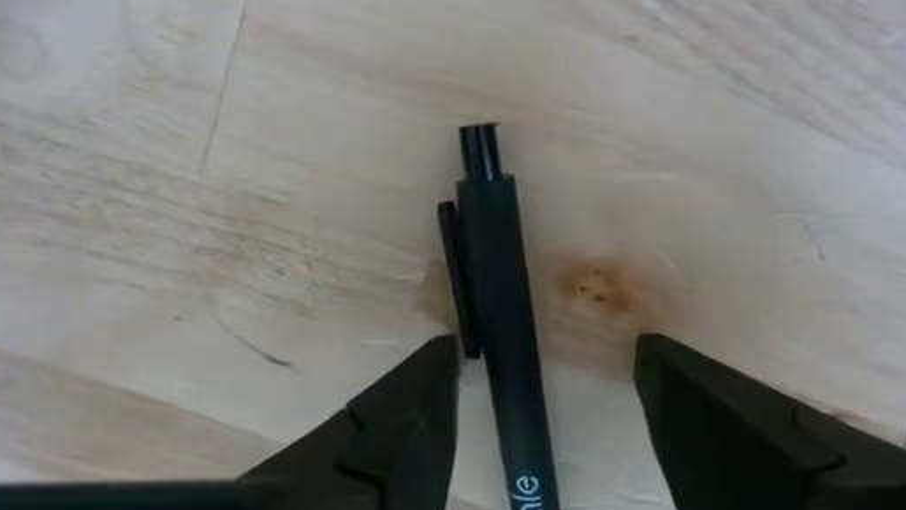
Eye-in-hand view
Quick one: gripper-relative move to the black pen, all three components (centimeters)?
Answer: Left 1.2 centimetres, then up 2.5 centimetres, then back 0.2 centimetres.
